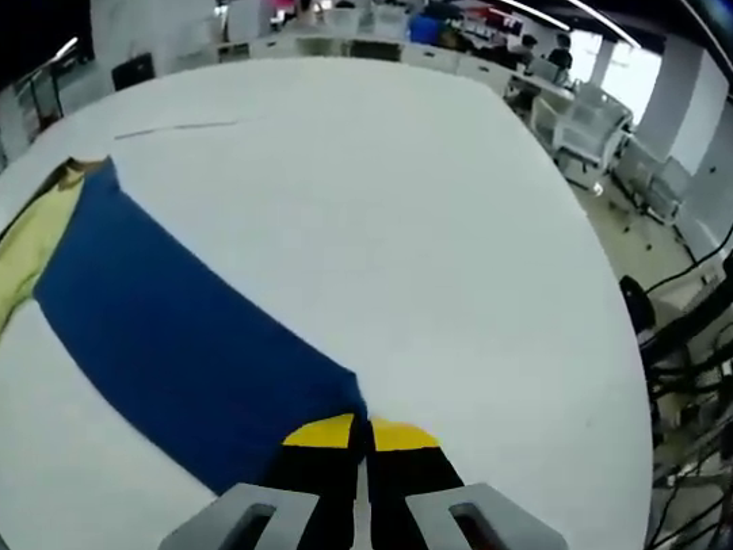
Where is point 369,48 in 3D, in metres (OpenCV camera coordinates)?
(0.039, -2.392, 2.323)

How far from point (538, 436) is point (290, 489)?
13.2 cm

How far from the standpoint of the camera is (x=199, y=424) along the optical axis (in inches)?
4.13

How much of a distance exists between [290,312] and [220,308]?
4.1 centimetres

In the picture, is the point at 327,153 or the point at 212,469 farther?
the point at 327,153

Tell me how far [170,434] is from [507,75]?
2.379 meters

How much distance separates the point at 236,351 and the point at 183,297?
5.3 centimetres

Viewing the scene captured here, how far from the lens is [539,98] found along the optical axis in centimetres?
135.1

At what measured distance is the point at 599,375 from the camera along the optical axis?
140mm

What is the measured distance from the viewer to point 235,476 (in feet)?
0.306

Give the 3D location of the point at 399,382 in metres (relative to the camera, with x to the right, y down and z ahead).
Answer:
(0.016, 0.053, 0.134)

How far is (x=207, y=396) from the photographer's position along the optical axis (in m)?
0.114

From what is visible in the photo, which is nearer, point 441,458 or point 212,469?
point 441,458

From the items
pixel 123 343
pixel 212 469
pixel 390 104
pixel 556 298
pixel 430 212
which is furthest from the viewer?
pixel 390 104

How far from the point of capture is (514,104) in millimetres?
2501

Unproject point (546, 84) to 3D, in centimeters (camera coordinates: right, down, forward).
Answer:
(151.3, -163.5, 166.5)

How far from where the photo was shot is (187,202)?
0.209 meters

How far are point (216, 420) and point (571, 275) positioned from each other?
266 mm

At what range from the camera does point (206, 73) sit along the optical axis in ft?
2.044

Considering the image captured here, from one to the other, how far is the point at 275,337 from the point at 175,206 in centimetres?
16.4

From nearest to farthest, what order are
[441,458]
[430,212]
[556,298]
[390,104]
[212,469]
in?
[441,458], [212,469], [556,298], [430,212], [390,104]

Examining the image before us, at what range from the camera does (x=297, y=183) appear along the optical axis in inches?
9.09

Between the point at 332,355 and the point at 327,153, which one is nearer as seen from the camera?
the point at 332,355
